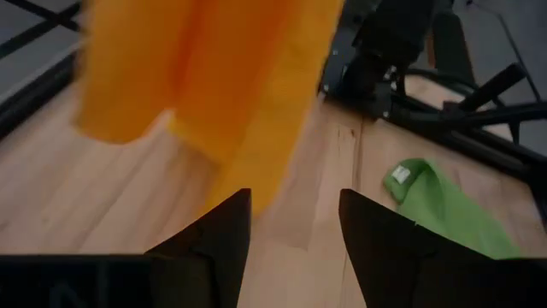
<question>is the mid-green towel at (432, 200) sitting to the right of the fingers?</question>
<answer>Yep.</answer>
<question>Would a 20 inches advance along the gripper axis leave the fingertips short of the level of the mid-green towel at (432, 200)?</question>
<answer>Nope.</answer>
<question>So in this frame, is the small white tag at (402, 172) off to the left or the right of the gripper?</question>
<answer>Right.</answer>
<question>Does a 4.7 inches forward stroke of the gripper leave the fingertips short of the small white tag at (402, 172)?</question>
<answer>Yep.</answer>
